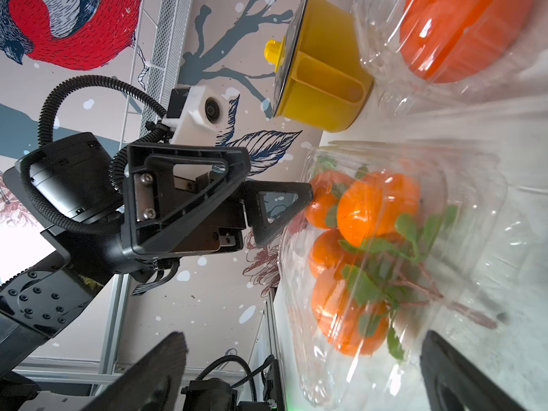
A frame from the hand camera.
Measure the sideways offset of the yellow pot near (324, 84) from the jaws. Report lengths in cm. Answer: right: 2.4
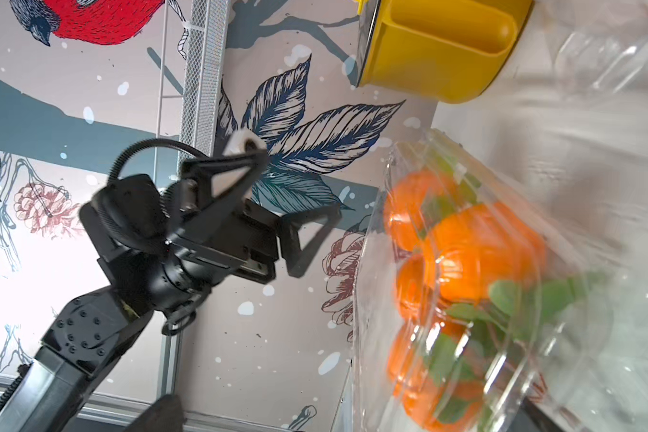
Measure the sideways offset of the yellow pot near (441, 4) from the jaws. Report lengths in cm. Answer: right: 6.6
